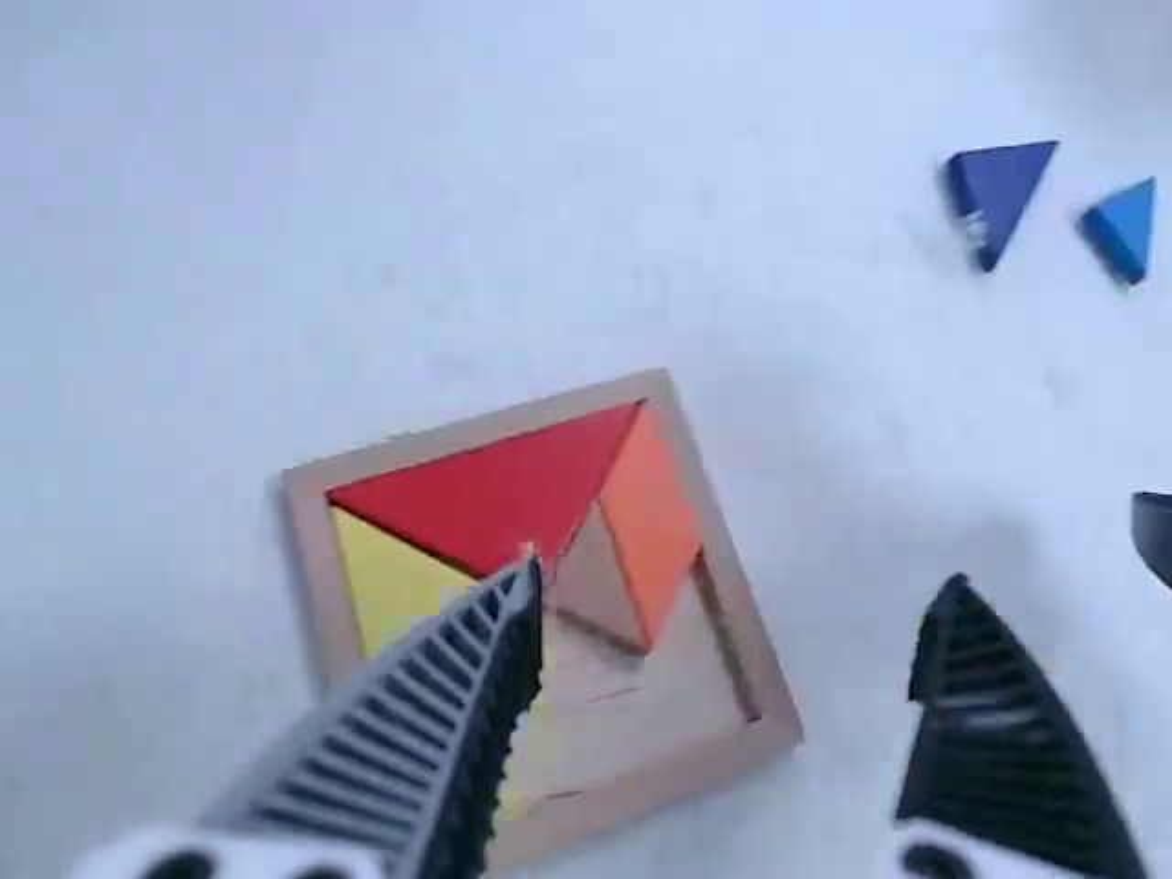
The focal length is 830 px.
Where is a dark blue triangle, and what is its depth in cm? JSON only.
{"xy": [1000, 191], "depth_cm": 27.9}
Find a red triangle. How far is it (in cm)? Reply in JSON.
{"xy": [488, 491], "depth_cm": 22.9}
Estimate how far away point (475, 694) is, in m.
0.102
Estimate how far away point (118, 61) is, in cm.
25.5
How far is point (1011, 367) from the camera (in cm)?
26.6
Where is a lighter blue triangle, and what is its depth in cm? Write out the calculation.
Location: (1119, 226)
Edges: (1077, 226), (1150, 232)
Apparent span = sqrt((1150 - 1077)**2 + (232 - 226)**2) = 73 px
True span ~ 2.3 cm
Depth = focal length * true span / apparent span = 830 * 2.3 / 73 = 26.2 cm
